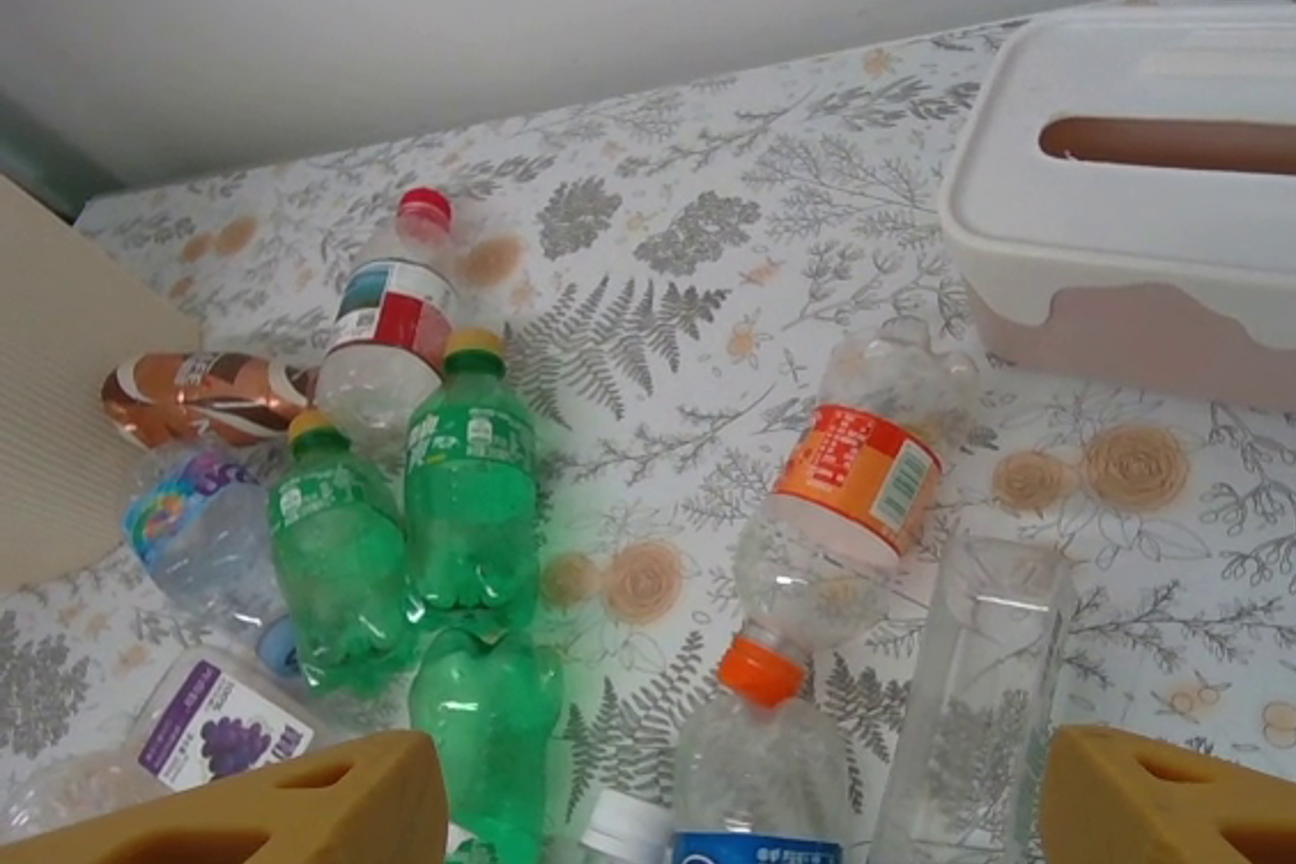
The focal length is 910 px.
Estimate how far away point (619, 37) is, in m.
0.613
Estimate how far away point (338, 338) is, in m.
0.466
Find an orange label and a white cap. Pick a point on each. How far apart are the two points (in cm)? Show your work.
Orange label: pixel (860, 467), depth ≈ 33.8 cm
White cap: pixel (630, 830), depth ≈ 32.1 cm
Difference across the image ≈ 15.4 cm
Depth difference = 33.8 - 32.1 = 1.7 cm
Distance = √(difference across the image² + depth difference²) = √(15.4² + 1.7²) = 15.5 cm
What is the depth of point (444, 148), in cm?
63.7
